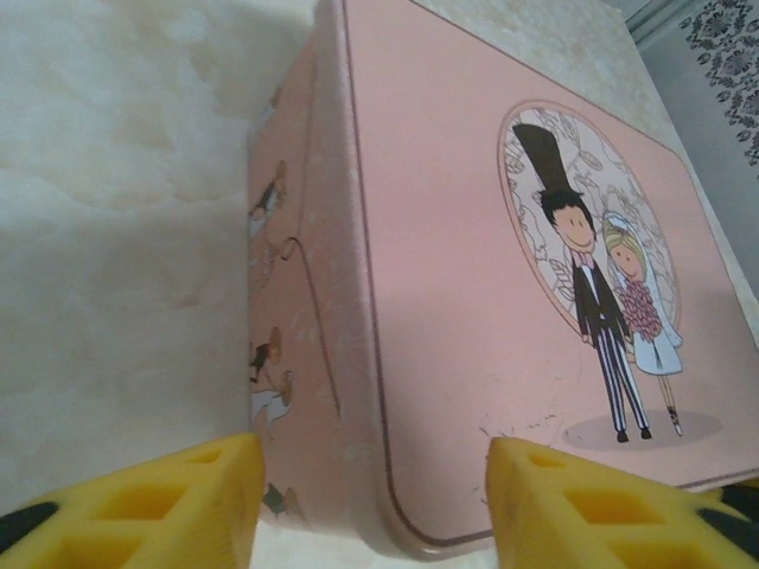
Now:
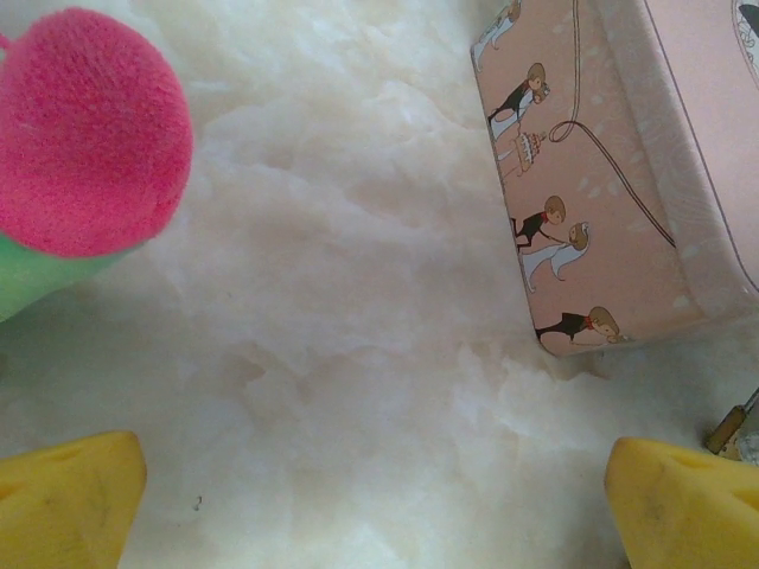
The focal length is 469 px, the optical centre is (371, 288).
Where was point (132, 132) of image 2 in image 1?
out of view
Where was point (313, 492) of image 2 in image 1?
out of view
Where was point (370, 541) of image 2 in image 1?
out of view
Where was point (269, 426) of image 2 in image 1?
out of view
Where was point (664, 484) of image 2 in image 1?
on the gripper
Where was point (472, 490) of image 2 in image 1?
out of view
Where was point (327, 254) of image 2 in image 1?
out of view
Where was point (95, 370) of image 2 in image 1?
out of view
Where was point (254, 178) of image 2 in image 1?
out of view
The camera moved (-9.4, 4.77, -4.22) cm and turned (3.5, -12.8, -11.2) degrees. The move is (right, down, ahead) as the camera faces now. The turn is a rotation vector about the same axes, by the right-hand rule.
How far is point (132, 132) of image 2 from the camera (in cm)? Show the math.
Match in image 1: out of view, so can't triangulate
Estimated depth: about 7.8 cm
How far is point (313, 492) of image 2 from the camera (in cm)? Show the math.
Match in image 1: out of view, so can't triangulate
Estimated depth: about 14.9 cm
